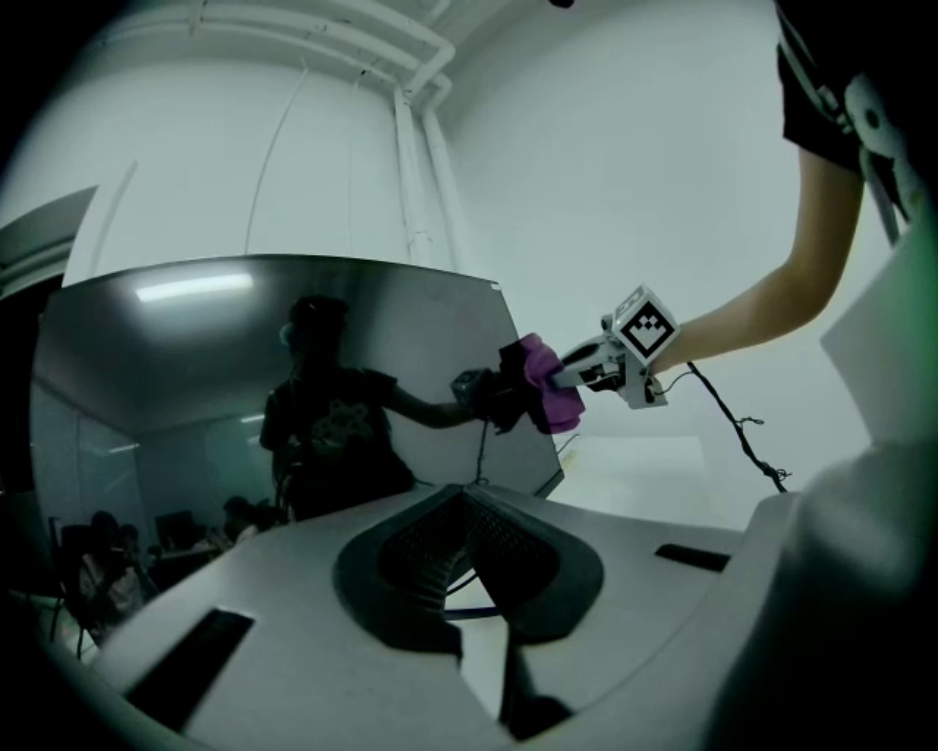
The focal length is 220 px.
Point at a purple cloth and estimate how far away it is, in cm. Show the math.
Position in the image: (564, 408)
Opposite edges: (528, 334), (572, 429)
Size in the image = √((572 − 528)² + (429 − 334)²) = 105 px
Physical size ≈ 17.6 cm
Distance = focal length × physical size / size in the image = 220 × 17.6 / 105 = 36.9 cm
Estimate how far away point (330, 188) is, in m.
0.554
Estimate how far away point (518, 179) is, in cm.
74.9
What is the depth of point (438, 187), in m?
0.885
